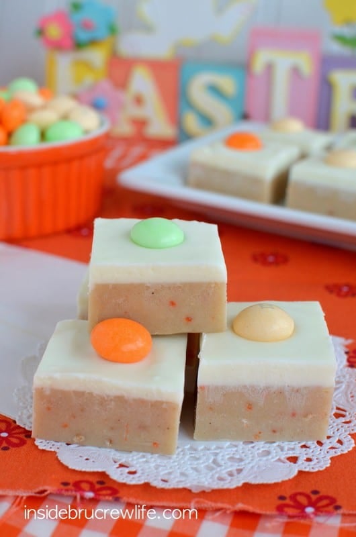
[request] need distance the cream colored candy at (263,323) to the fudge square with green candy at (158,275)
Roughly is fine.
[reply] 3 centimeters
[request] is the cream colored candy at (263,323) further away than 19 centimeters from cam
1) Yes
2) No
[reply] 1) Yes
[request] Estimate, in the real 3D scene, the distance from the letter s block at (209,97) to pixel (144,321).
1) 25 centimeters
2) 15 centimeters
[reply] 1) 25 centimeters
